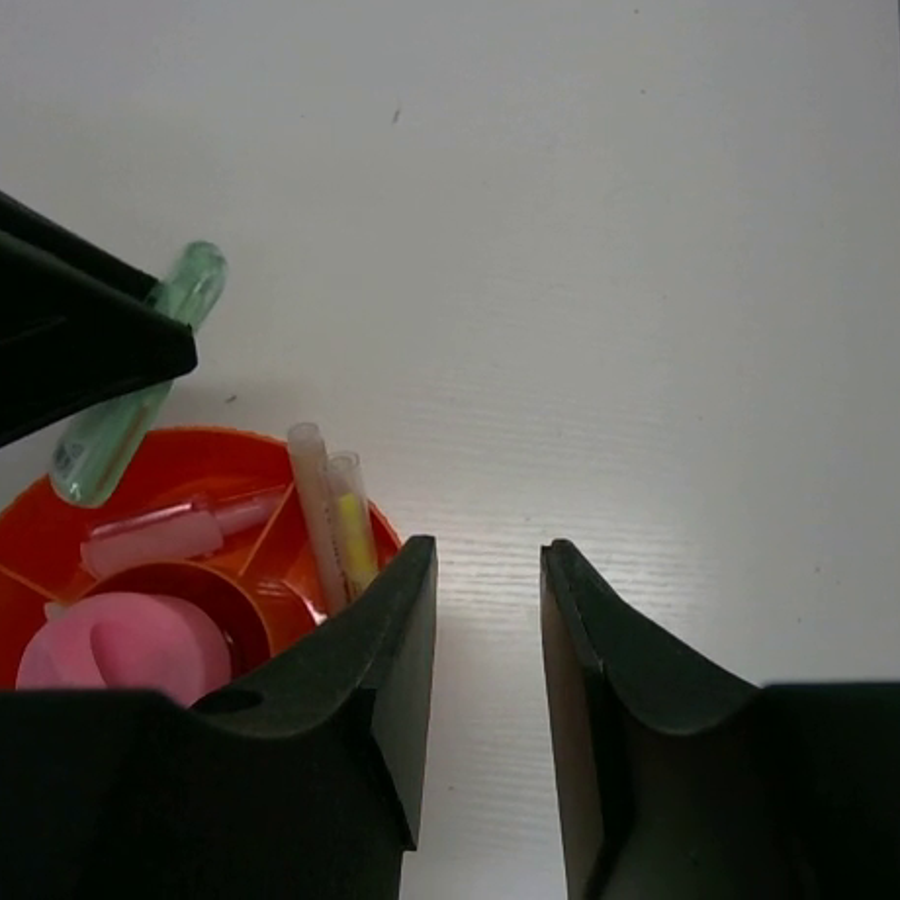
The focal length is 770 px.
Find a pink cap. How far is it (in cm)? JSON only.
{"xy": [116, 640], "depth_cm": 17.1}
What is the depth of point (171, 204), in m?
0.361
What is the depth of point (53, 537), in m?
0.256
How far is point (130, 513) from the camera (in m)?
0.264
